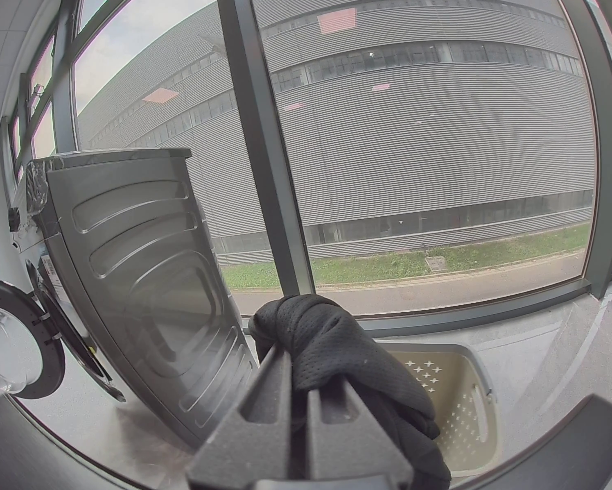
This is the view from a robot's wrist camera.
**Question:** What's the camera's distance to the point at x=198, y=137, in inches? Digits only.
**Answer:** 29

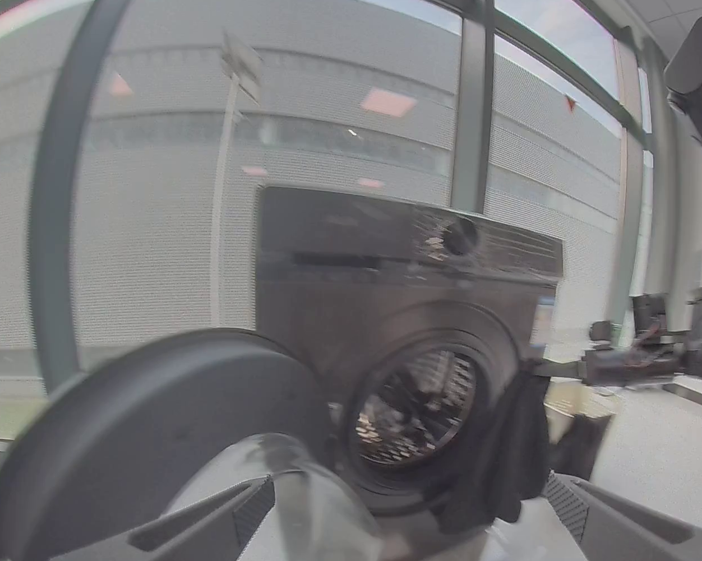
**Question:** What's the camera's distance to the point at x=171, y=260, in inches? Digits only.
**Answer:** 37

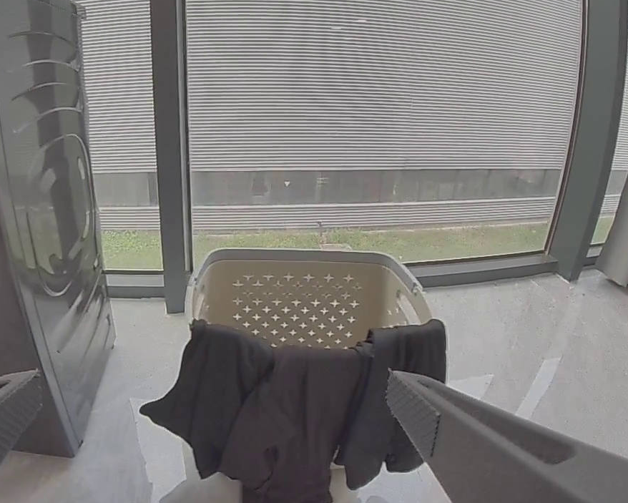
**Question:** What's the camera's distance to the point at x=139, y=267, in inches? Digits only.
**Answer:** 44

